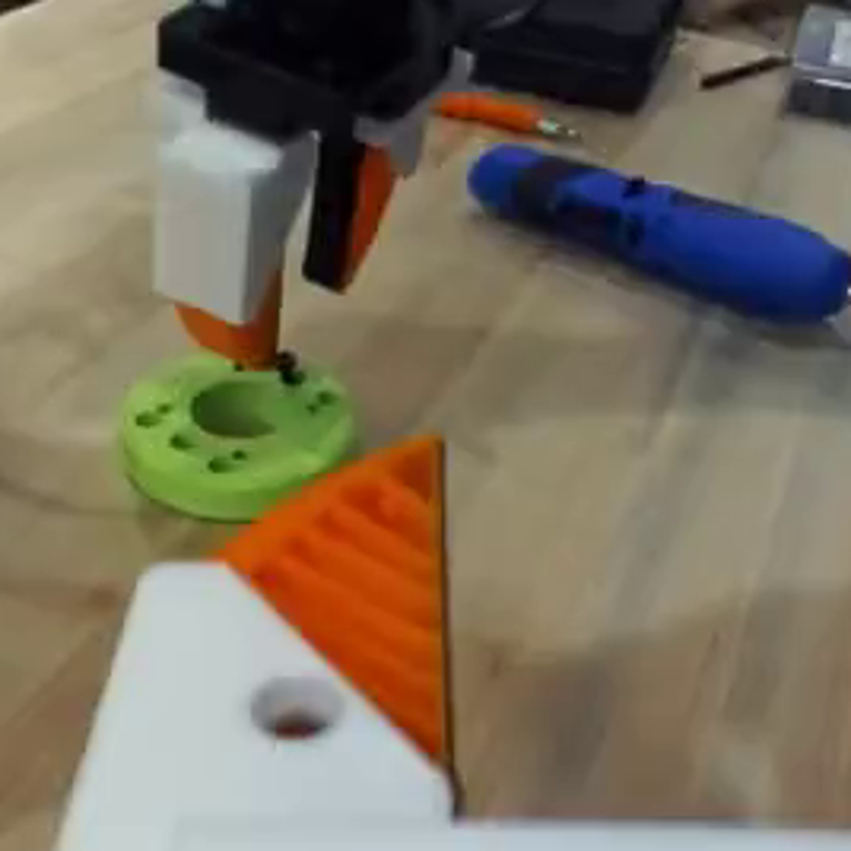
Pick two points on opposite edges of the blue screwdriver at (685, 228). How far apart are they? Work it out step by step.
Actual size ≈ 4.3 cm
Opposite edges: (668, 281), (696, 197)
Size in pixels = √((696 − 668)² + (281 − 197)²) = 89 px
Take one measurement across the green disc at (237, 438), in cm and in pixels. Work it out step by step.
Actual size ≈ 8.5 cm
Opposite edges: (119, 438), (354, 438)
Size in pixels = 354 − 119 = 235 px
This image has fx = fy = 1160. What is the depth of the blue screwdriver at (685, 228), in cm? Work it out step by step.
Depth = focal length × actual size / size in pixels = 1160 × 4.3 / 89 = 56.0 cm
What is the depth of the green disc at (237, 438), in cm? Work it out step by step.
Depth = focal length × actual size / size in pixels = 1160 × 8.5 / 235 = 42.0 cm
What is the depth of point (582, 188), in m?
0.59
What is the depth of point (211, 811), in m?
0.12
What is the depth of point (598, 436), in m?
0.48
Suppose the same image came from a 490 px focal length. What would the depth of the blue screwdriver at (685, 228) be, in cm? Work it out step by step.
Depth = focal length × actual size / size in pixels = 490 × 4.3 / 89 = 23.7 cm
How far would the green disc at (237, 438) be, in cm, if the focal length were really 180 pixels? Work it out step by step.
Depth = focal length × actual size / size in pixels = 180 × 8.5 / 235 = 6.5 cm
